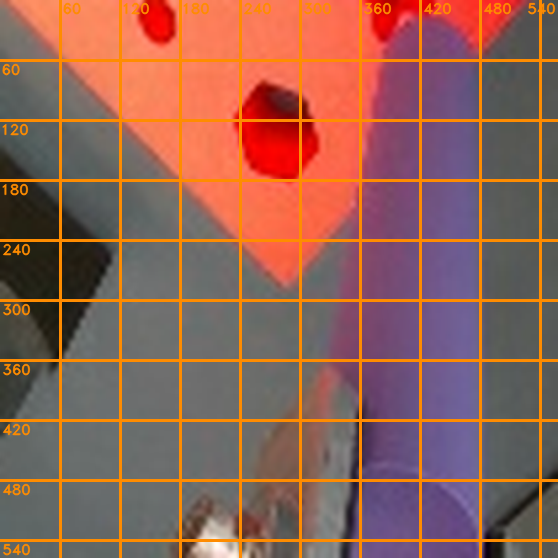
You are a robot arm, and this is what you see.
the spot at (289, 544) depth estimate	12.8 cm
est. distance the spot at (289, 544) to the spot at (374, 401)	3.8 cm
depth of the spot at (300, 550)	12.7 cm
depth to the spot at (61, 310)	41.9 cm
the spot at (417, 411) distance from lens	15.6 cm
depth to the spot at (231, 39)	34.6 cm
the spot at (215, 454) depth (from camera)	50.6 cm
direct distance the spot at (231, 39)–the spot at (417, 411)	21.5 cm
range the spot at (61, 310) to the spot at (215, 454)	12.7 cm
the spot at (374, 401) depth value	16.0 cm
